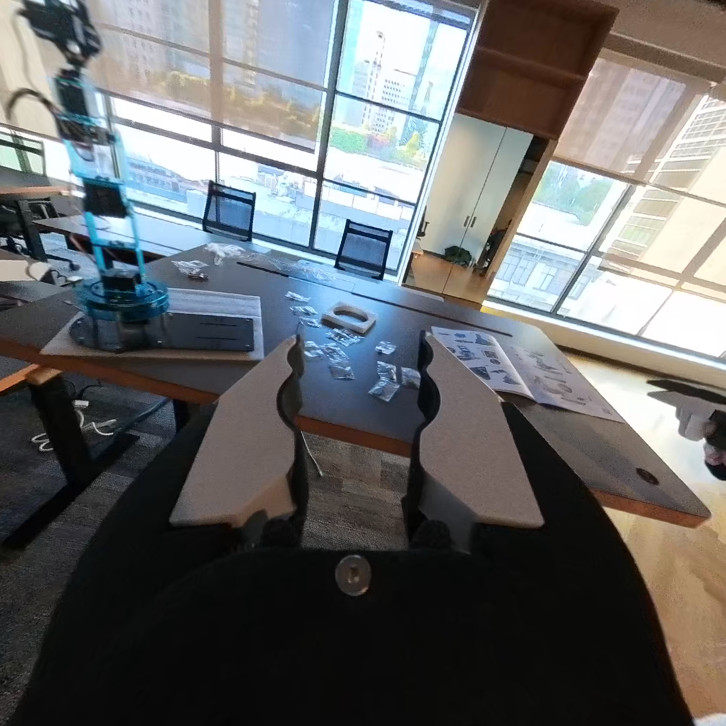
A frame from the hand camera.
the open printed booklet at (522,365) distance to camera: 0.81 m.
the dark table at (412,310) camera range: 0.98 m.
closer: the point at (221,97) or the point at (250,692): The point at (250,692).
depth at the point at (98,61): 3.17 m.
